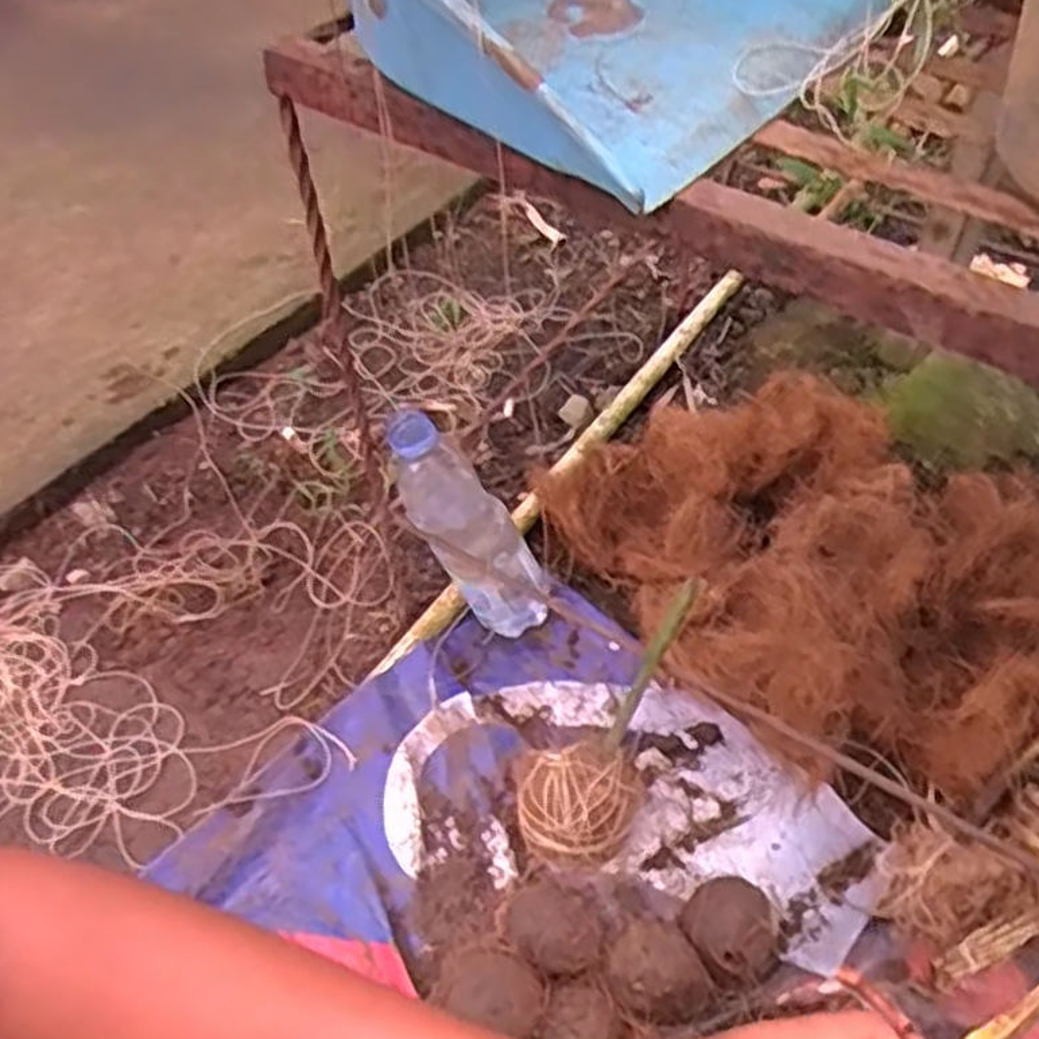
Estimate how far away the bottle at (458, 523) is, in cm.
75.1
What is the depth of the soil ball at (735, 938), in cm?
66.0
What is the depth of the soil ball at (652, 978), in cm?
64.3
